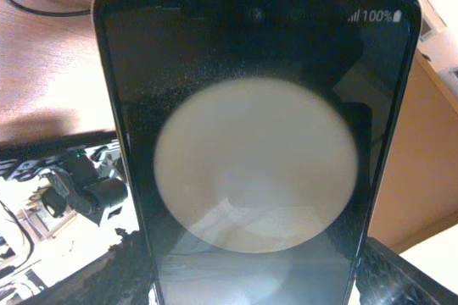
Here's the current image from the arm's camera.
the small black rectangular phone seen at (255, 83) from gripper fingertips - 58mm
